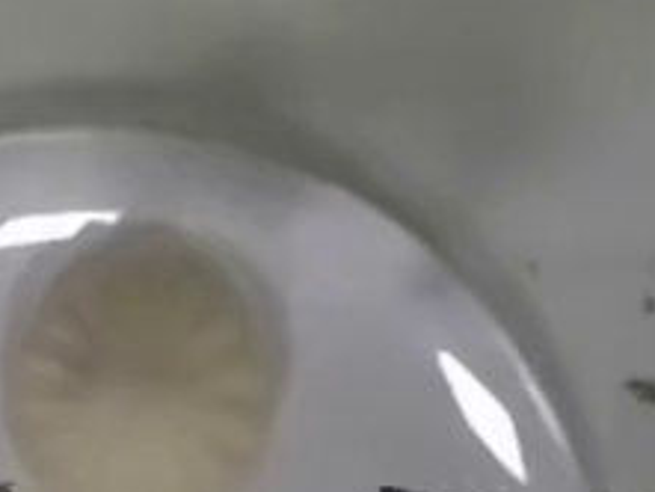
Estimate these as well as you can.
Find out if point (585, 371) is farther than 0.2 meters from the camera Yes
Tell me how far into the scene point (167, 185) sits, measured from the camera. 0.290 meters
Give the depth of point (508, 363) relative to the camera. 0.320 meters
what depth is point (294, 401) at 0.311 meters
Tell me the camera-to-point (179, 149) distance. 0.288 meters
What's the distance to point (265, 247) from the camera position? 0.301 meters
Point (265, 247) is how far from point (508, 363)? 0.086 meters
